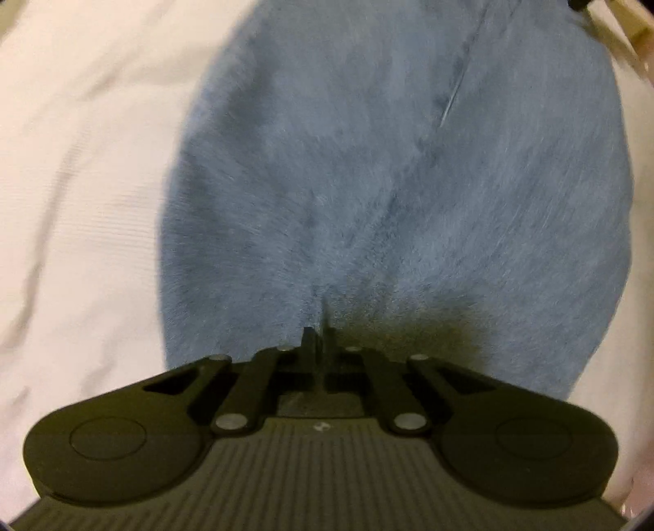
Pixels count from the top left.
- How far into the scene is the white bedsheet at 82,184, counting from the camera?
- Around 18.6 cm
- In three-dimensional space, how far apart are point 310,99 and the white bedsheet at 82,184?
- Around 20.0 cm
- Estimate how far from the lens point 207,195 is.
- Around 17.7 cm
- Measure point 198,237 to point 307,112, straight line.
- Around 10.5 cm
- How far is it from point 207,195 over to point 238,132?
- Around 4.4 cm
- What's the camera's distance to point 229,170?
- Around 17.8 cm
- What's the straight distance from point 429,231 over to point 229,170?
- Around 12.7 cm
